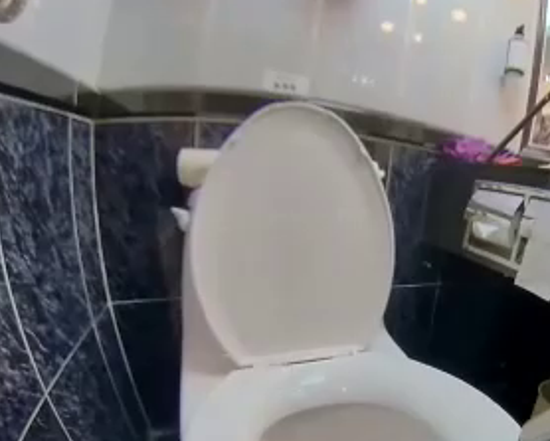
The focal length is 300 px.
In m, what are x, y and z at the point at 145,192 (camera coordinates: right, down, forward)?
(-0.288, -0.068, 0.712)

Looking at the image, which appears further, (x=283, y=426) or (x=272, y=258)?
(x=272, y=258)

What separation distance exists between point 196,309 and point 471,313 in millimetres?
916

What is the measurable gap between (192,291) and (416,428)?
41.3 cm

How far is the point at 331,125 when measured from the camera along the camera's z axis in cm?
54.4

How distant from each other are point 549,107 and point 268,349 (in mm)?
1113

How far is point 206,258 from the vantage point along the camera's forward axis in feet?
1.637

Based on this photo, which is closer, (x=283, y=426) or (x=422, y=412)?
(x=422, y=412)

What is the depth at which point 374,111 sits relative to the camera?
2.411ft

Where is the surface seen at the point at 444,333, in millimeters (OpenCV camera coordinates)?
(575, 380, 871)

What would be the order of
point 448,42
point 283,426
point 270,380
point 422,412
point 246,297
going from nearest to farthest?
point 422,412
point 283,426
point 270,380
point 246,297
point 448,42

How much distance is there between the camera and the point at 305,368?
1.502 ft

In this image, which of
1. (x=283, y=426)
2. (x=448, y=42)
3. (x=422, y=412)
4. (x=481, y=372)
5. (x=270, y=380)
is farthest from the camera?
(x=481, y=372)

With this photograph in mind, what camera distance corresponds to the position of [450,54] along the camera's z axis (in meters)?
0.724

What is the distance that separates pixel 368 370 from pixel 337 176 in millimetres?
347

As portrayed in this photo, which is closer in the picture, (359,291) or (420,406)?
(420,406)

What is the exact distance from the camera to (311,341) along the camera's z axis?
50.5 cm

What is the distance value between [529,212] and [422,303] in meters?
0.503

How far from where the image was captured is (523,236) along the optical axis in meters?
0.437

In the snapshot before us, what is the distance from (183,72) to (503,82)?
867 mm

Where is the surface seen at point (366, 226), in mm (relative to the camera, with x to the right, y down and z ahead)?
(164, 7, 538)

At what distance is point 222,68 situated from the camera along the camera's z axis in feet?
2.256

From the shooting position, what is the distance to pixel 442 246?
0.701 metres
